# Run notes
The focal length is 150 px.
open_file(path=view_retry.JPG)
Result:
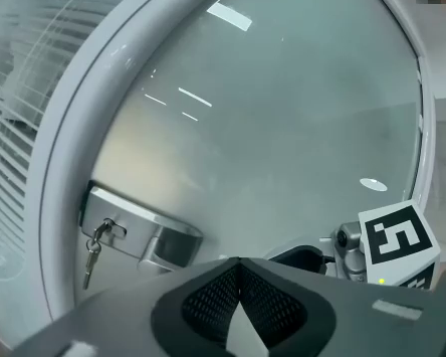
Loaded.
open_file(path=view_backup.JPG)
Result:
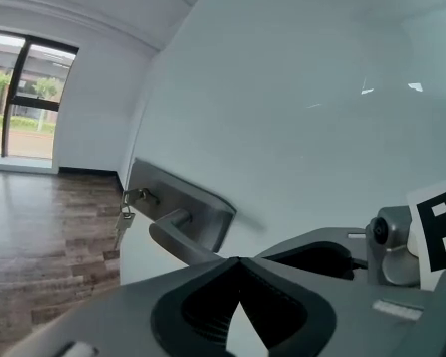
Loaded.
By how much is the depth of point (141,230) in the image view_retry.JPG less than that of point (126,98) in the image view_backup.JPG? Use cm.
167.7 centimeters
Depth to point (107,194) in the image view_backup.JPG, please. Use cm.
170.0 centimeters
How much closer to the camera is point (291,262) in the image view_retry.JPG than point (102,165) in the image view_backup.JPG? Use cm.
183.8 centimeters
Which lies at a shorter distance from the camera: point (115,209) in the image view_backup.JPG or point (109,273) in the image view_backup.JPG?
point (109,273) in the image view_backup.JPG
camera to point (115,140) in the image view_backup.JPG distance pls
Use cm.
200.8 centimeters
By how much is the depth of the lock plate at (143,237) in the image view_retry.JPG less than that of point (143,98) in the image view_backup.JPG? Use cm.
157.3 centimeters
